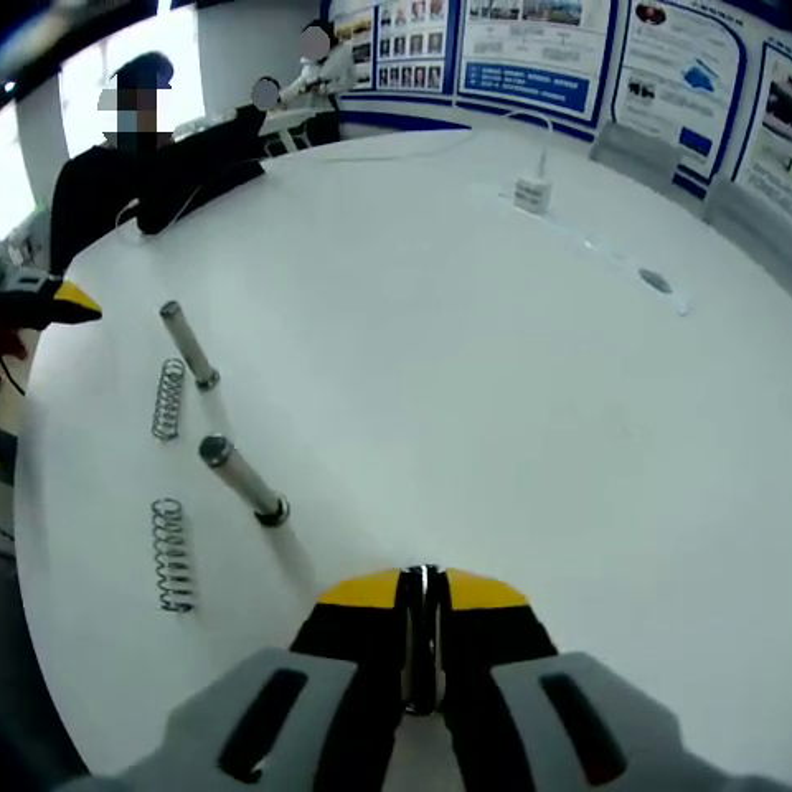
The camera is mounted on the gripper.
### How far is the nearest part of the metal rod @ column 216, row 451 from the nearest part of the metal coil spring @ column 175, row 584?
1.6 in

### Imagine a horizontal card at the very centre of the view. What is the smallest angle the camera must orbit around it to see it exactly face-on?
38 degrees

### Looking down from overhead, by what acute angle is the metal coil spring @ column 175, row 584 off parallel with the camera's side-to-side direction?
74 degrees

